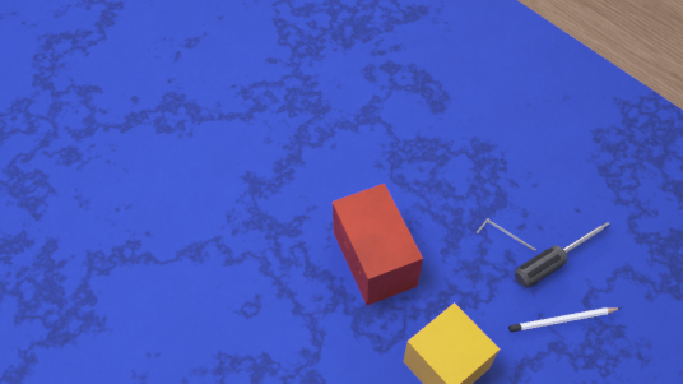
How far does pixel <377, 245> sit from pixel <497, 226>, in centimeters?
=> 15.7 centimetres.
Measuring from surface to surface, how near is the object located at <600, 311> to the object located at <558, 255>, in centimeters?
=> 3.5 centimetres.
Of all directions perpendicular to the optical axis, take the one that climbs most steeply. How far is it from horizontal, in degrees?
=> 32°.
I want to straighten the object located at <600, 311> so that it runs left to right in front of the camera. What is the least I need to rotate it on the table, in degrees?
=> 11°.
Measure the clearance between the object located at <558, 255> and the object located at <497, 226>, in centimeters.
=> 1.0 centimetres.
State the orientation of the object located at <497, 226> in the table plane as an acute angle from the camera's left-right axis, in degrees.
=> 38°.
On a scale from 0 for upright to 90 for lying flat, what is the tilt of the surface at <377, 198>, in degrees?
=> 90°.
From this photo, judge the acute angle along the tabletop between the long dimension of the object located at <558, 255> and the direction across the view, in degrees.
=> 32°.
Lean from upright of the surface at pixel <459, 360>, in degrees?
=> 90°.
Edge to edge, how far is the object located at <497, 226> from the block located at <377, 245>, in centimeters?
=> 8.5 centimetres.
